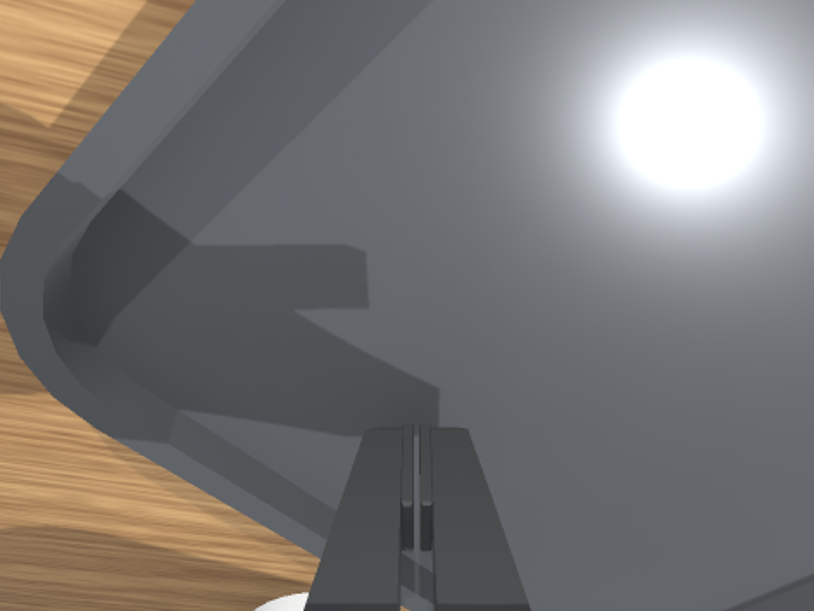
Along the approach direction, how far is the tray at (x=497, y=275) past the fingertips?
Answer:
0.7 centimetres
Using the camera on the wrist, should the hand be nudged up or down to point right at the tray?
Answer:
Up
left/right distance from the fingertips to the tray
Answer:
1.3 centimetres right
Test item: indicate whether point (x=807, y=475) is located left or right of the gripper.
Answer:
Right
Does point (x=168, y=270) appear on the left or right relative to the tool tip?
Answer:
Left
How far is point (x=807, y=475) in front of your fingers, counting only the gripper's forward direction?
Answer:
0.8 centimetres
